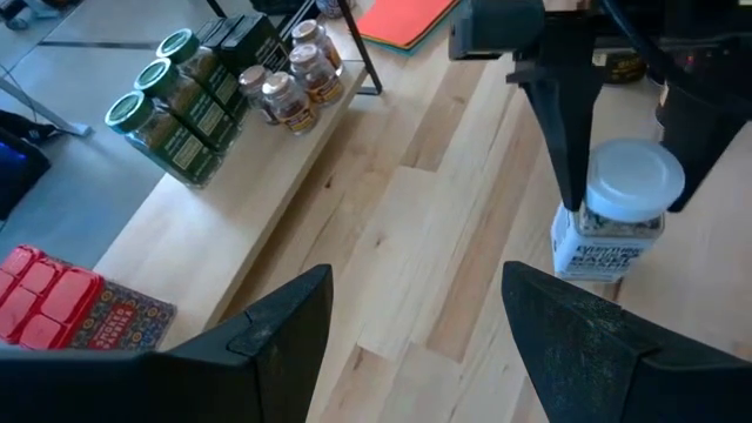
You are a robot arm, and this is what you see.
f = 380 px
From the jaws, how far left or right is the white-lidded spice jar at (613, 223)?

11.2 cm right, roughly.

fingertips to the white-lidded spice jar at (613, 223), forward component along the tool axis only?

Still 8.7 cm.

